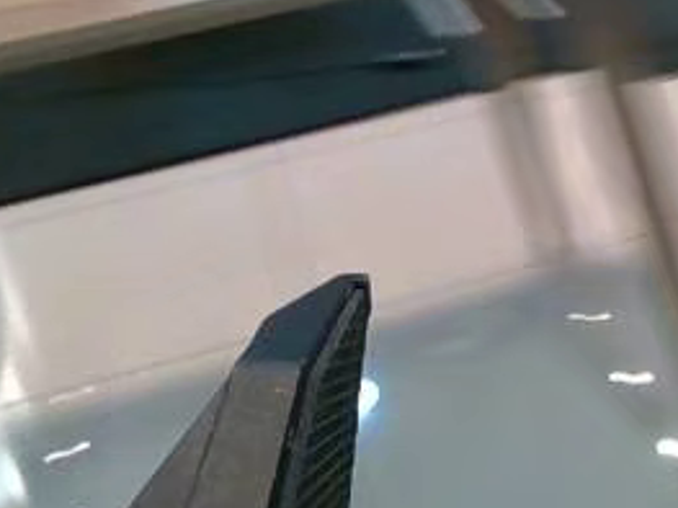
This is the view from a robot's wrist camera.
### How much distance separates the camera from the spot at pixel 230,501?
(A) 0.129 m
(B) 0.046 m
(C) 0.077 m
(C)

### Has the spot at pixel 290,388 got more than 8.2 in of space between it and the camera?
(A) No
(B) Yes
(A)

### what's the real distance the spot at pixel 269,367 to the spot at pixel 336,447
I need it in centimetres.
0.9 cm

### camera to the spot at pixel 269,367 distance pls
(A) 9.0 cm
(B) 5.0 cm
(A)

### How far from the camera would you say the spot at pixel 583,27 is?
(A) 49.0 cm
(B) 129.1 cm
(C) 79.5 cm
(C)

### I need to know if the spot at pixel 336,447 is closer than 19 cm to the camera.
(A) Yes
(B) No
(A)

